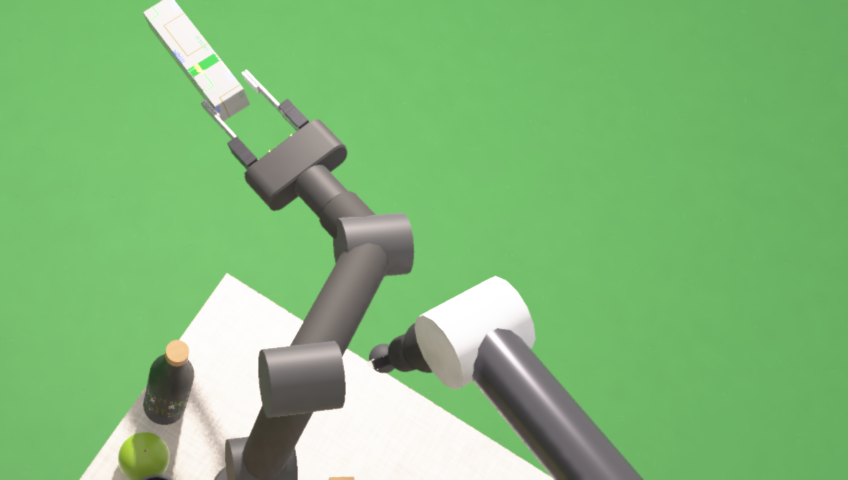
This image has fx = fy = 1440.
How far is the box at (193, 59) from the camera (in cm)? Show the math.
True size ~ 4.7 cm
Opposite edges: (182, 69), (210, 47)
Size in pixels = sqrt((210 - 182)**2 + (69 - 47)**2) = 36 px
Distance from the camera = focal length * true size / size in pixels = 1440 * 4.7 / 36 = 188.0 cm
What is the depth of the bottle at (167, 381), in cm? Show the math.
True size ~ 5.8 cm
Opposite edges: (148, 377), (191, 387)
Size in pixels = sqrt((191 - 148)**2 + (387 - 377)**2) = 44 px
Distance from the camera = focal length * true size / size in pixels = 1440 * 5.8 / 44 = 189.8 cm
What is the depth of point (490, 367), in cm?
160.2
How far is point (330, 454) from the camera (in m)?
2.077
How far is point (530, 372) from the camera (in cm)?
158.6
